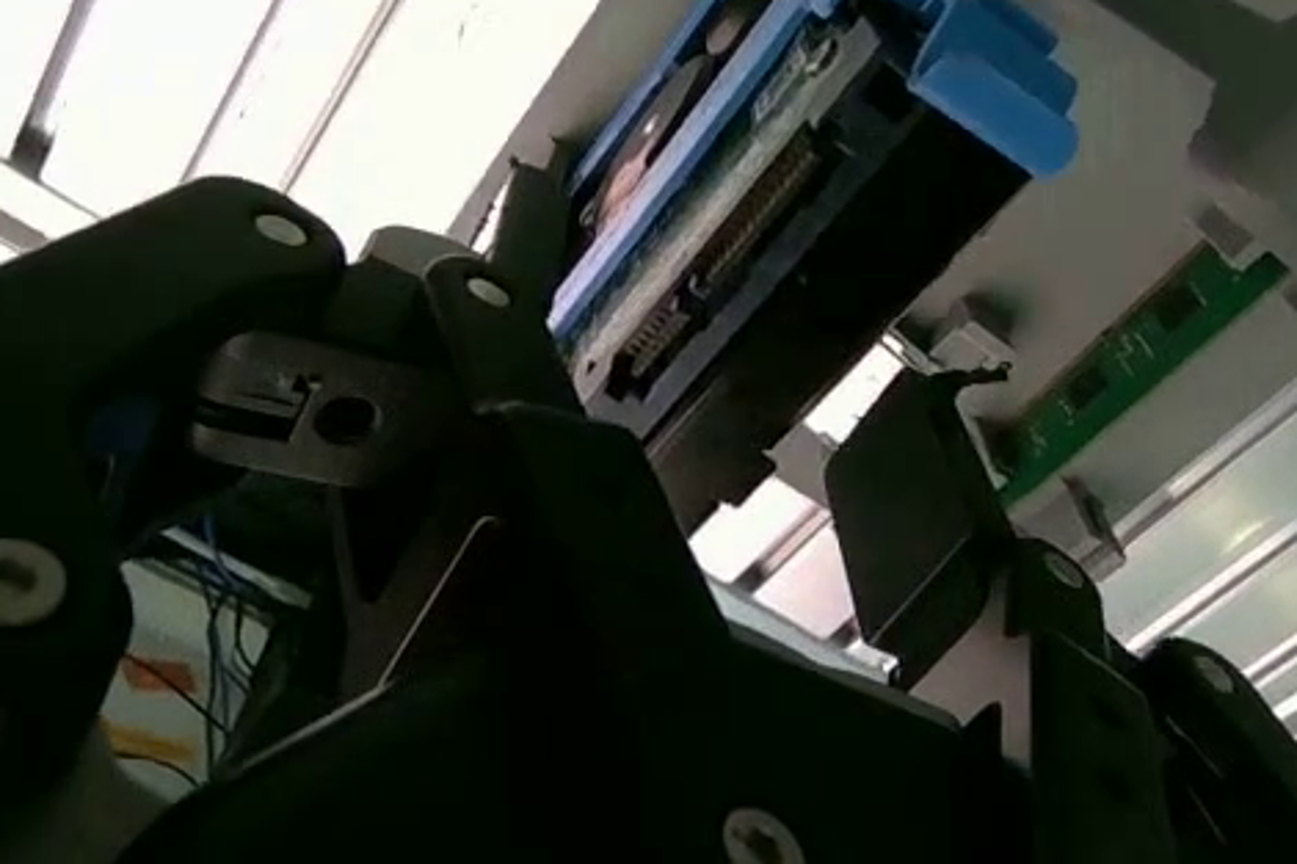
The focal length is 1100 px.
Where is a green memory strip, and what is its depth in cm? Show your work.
Position in the image: (1182, 316)
Edges: (1004, 468), (1234, 270)
Size in pixels = sqrt((1234 - 1004)**2 + (468 - 270)**2) = 303 px
True size ~ 7.4 cm
Depth = focal length * true size / size in pixels = 1100 * 7.4 / 303 = 26.9 cm
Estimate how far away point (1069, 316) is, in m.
0.283
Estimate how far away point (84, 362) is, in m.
0.078
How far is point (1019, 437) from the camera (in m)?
0.294
